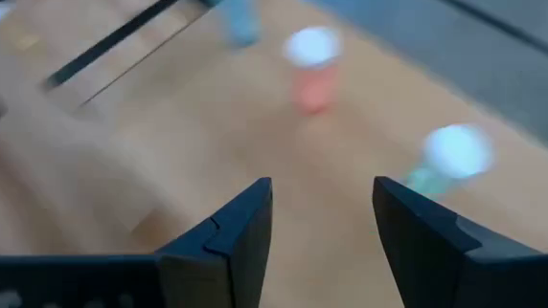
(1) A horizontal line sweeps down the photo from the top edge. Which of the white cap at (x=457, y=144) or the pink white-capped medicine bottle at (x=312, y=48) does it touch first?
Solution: the pink white-capped medicine bottle
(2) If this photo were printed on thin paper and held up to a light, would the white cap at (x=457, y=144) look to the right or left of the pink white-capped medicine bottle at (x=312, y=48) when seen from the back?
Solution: left
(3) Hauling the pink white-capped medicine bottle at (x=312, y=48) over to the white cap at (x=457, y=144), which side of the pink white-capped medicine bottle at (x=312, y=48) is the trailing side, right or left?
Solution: left
